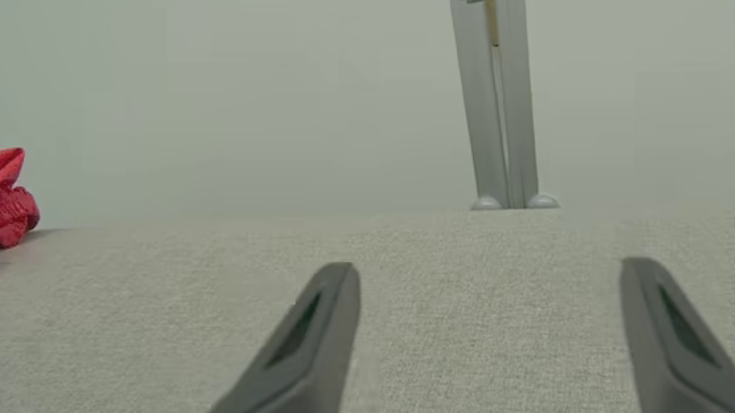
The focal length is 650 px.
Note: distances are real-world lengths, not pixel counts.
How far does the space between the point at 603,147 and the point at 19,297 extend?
0.56 meters

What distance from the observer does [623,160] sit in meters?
0.70

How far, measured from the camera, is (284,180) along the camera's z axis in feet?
2.81

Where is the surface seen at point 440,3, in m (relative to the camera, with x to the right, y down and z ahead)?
(0.077, -0.214, 0.694)

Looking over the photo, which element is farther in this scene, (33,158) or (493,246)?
(33,158)

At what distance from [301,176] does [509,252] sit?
1.593ft

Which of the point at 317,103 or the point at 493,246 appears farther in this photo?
the point at 317,103

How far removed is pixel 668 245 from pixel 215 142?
624 mm

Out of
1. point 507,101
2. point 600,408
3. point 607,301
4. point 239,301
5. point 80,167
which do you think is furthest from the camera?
point 80,167

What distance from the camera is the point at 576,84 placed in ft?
2.24

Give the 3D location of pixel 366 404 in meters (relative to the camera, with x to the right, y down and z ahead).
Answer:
(0.000, 0.088, 0.292)

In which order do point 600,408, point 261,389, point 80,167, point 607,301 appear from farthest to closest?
point 80,167 → point 607,301 → point 600,408 → point 261,389

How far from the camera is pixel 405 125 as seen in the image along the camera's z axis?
2.520 ft

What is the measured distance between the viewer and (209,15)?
0.78m

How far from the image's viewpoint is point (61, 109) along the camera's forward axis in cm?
91.2

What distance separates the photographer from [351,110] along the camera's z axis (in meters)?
0.78

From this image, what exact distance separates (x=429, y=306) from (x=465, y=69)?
0.42 m

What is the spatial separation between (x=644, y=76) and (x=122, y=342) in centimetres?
54.8

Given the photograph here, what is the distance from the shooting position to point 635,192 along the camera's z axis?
0.72 metres

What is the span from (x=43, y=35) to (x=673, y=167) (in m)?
0.77

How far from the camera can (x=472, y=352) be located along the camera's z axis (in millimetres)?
308

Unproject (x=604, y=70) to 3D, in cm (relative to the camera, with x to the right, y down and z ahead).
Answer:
(25.0, -14.4, 66.9)

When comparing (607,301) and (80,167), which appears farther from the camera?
(80,167)
